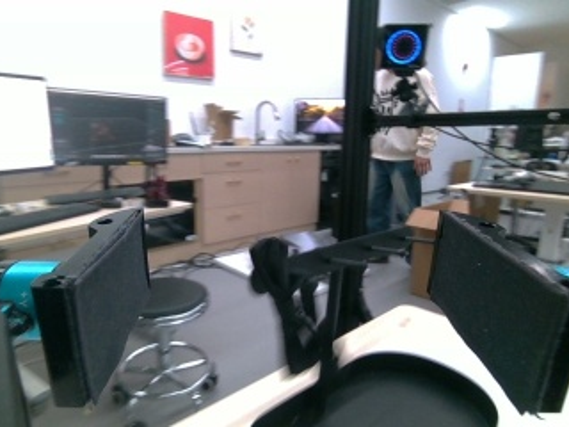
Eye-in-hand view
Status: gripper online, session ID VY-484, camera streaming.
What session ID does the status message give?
The session ID is VY-484.
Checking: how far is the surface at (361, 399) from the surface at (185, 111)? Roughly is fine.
approx 3.2 m
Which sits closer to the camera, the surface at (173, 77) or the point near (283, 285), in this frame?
I'd say the point near (283, 285).
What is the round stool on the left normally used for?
Sitting on
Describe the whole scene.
Two dark gripper pads frame a view of an indoor workspace, with a black pan-like object on a light tabletop in front. Behind it are a round stool, monitors on a desk, and a wooden counter with drawers and a sink faucet. A person in a light top and jeans stands near a dark metal frame, and a red picture hangs on the white wall.
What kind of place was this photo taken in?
It was taken indoors, in a room that looks like a lab or office workspace.
